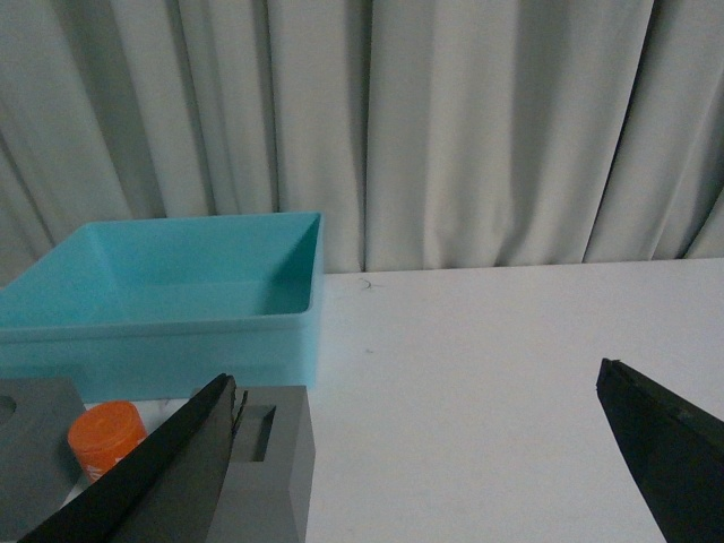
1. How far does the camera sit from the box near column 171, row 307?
roughly 59.1 cm
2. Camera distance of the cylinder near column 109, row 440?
roughly 31.1 cm
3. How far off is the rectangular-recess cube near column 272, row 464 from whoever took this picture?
roughly 29.3 cm
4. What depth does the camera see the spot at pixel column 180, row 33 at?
roughly 48.6 cm
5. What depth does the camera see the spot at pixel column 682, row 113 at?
roughly 53.3 cm
